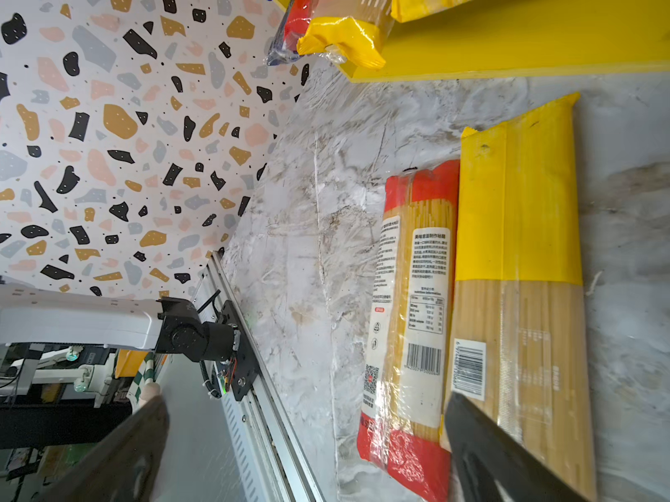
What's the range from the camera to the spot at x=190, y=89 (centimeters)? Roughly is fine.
Estimated at 59 centimeters.

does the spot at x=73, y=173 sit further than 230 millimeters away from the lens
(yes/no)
Yes

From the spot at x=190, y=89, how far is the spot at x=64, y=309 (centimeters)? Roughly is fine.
Around 48 centimeters.

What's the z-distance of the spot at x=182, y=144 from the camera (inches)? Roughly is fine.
Roughly 24 inches.

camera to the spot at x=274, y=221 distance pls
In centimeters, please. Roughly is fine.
Its depth is about 56 centimeters.

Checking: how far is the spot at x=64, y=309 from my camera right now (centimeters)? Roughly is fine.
Close to 33 centimeters.

